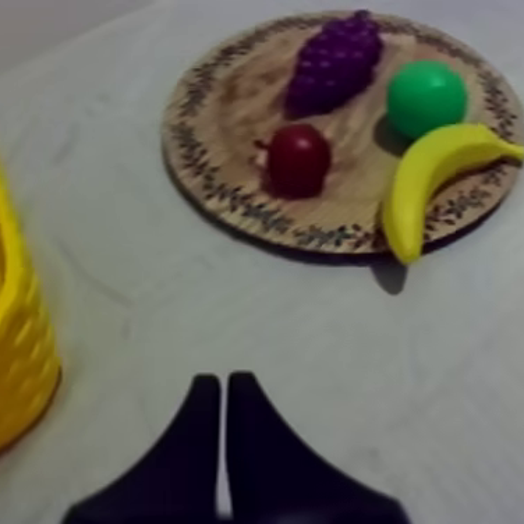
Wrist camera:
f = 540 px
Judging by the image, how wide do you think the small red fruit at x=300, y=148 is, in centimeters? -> roughly 4.7 cm
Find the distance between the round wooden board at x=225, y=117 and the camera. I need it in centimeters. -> Roughly 45.8 cm from the viewpoint.
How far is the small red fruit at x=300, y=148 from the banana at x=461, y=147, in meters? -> Looks like 0.120 m.
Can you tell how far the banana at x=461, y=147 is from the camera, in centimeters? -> Somewhere near 35.3 cm.
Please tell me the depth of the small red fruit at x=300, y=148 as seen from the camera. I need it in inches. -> That's 14.7 in.
